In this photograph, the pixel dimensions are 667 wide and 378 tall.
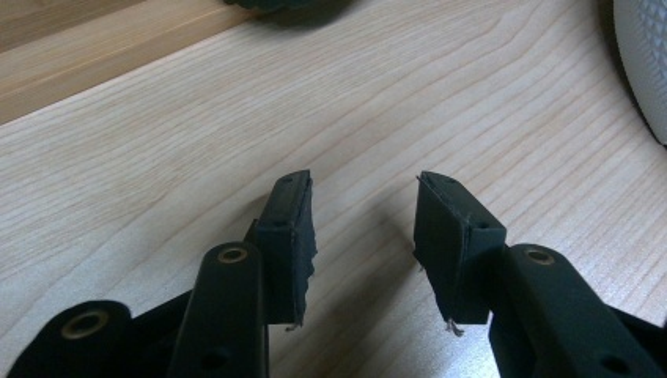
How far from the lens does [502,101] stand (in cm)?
13.9

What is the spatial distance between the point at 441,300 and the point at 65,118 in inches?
5.52

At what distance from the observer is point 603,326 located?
52 millimetres

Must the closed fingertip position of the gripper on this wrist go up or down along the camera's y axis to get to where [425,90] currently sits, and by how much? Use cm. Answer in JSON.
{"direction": "up", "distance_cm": 4.8}

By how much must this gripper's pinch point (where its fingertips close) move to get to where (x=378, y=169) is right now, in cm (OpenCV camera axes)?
(0.6, -1.5, 0.9)

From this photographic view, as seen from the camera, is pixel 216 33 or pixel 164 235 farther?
pixel 216 33

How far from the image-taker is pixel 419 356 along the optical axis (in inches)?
3.87

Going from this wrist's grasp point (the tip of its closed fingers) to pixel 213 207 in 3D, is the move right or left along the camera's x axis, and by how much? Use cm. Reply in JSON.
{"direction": "left", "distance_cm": 5.0}

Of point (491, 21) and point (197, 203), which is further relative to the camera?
point (491, 21)

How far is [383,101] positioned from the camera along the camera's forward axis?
5.34 inches

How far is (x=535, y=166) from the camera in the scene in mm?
128

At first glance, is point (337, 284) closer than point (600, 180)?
Yes

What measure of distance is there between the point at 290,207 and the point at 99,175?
8.0 centimetres

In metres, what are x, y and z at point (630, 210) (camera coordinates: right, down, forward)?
(0.107, 0.007, 0.122)

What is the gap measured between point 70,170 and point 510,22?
0.631 ft

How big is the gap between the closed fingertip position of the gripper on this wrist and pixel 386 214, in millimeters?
9

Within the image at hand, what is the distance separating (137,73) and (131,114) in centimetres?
2.0

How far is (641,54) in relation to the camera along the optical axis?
13.3 centimetres

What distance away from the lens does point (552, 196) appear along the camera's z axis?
0.12 m

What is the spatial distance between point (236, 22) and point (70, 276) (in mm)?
114

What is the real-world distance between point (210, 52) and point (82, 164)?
0.06 metres

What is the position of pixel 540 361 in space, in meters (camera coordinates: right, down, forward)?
(0.032, 0.026, 0.052)

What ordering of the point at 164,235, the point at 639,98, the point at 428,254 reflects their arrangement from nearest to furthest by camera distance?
the point at 428,254
the point at 164,235
the point at 639,98

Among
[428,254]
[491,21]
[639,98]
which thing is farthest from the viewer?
[491,21]

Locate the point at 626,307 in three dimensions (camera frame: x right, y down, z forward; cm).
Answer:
(9.3, 3.8, 10.8)

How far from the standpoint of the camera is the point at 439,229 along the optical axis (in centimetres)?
8.1

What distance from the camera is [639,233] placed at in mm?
119
